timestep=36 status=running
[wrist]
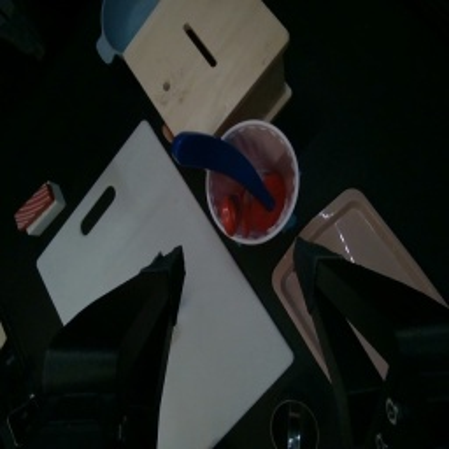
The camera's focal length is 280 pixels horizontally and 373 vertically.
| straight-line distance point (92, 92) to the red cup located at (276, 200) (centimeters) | 36.3 |
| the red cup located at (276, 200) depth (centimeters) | 35.8 |
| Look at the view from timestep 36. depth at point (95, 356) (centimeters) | 7.0 |
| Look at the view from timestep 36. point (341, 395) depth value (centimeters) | 10.3 |
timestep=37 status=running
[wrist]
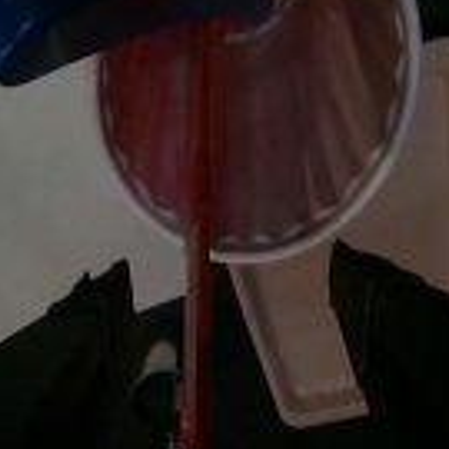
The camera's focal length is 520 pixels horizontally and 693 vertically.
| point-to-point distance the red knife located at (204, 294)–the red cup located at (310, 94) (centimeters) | 9.1 |
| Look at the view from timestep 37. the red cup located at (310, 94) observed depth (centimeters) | 20.9 |
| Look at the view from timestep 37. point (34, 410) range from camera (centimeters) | 7.8 |
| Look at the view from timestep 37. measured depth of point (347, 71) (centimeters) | 19.3 |
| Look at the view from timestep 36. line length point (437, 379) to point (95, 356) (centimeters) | 8.9 |
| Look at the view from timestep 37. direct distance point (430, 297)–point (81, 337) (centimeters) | 7.1 |
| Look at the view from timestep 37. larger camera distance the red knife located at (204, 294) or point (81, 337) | red knife located at (204, 294) |
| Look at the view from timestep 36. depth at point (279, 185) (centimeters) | 35.4 |
